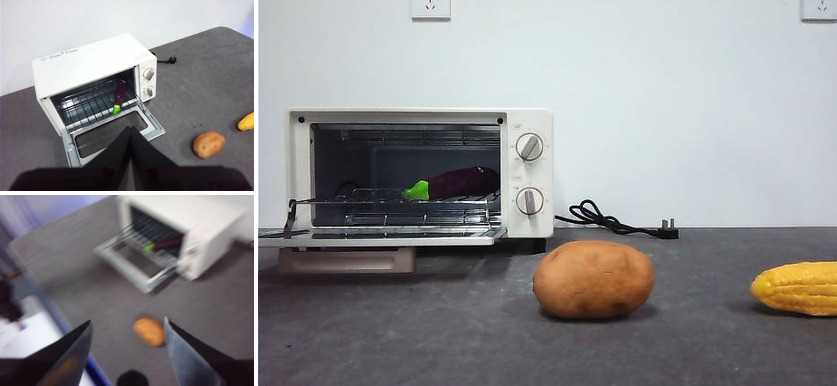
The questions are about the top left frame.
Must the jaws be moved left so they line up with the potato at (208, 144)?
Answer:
No.
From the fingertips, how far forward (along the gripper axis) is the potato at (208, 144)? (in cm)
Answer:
31.1 centimetres.
